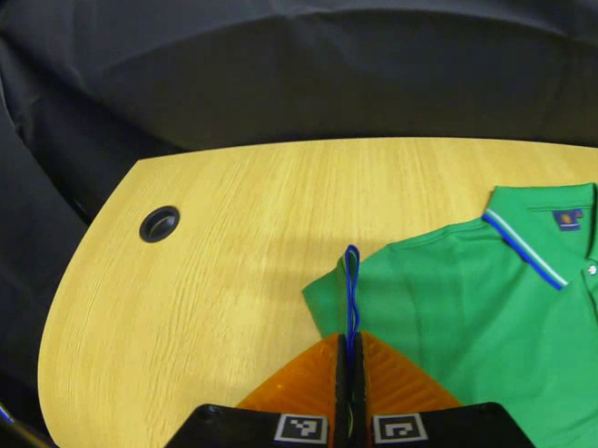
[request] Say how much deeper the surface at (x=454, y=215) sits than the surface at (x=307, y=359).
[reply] 4.5in
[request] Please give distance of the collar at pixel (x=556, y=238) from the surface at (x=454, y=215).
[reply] 4.0in
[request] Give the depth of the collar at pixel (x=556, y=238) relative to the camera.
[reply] 7.0in
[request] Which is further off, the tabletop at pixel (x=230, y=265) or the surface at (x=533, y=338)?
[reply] The tabletop at pixel (x=230, y=265)
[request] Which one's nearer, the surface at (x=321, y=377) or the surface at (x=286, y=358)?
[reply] The surface at (x=321, y=377)
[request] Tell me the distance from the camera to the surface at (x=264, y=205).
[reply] 11.3in
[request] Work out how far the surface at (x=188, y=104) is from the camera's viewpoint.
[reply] 13.0in
